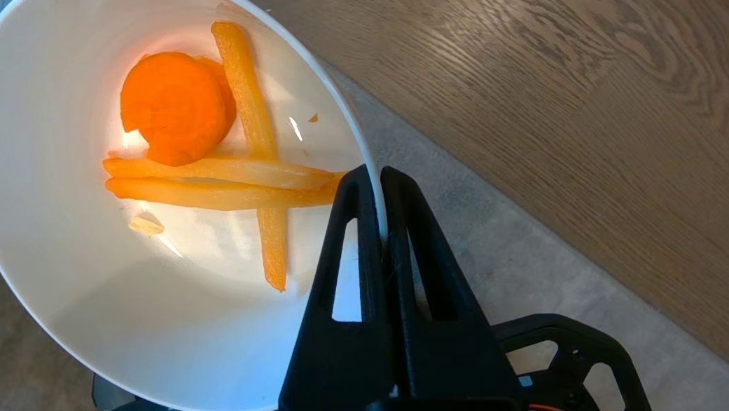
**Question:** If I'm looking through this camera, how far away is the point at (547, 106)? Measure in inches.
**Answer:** Approximately 29 in.

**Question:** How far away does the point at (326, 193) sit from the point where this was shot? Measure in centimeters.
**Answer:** That's 14 cm.

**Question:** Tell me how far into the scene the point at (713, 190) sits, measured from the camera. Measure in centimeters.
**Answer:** Looks like 75 cm.

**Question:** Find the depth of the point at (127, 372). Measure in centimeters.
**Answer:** Approximately 14 cm.

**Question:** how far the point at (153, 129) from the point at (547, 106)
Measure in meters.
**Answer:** Somewhere around 0.70 m.

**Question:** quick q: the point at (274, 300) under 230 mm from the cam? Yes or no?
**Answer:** Yes.

